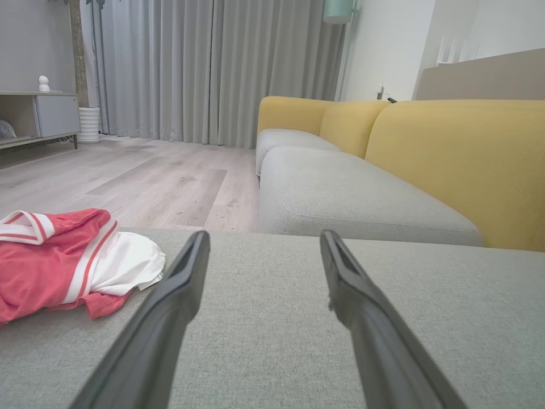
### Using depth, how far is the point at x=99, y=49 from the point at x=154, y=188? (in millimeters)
Close to 2635 millimeters.

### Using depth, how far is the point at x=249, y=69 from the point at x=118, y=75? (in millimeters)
Close to 1606 millimeters.

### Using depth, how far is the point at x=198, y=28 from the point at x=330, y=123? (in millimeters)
Close to 2087 millimeters.

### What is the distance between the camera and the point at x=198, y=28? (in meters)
Estimated at 3.272 meters.

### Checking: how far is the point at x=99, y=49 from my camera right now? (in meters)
Depth: 3.241 meters.

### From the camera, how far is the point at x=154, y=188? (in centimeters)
Depth: 176.9 centimeters.

